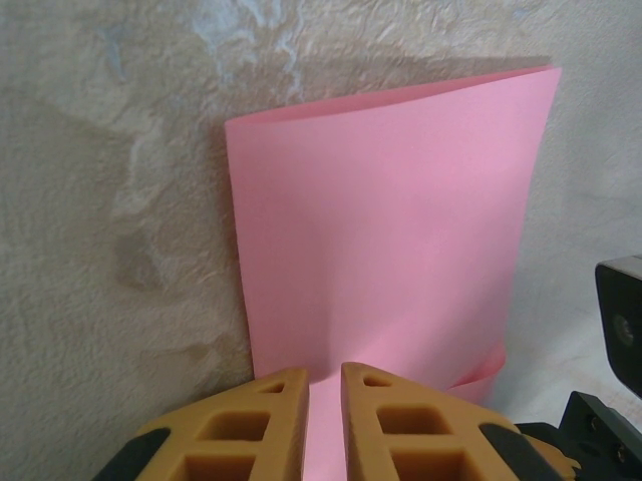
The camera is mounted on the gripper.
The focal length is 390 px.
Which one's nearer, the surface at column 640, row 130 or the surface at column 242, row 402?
The surface at column 242, row 402
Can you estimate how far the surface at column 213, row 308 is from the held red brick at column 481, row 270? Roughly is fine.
Held red brick not found
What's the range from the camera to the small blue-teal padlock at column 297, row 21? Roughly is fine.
Not found
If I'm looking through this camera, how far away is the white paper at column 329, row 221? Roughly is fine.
Not visible
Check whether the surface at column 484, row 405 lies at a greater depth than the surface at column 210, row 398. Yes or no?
Yes
